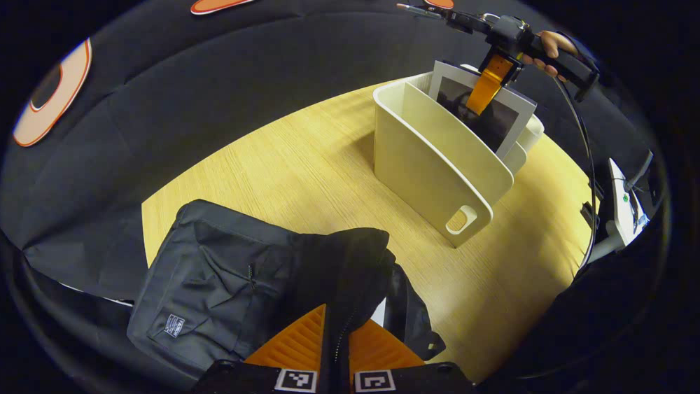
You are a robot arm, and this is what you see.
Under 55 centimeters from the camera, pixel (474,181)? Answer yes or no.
yes
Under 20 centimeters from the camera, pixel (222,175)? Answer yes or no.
no
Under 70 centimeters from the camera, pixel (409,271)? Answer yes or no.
yes
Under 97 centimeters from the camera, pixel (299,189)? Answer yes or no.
yes
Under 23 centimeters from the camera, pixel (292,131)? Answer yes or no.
no
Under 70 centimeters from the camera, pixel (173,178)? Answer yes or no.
yes
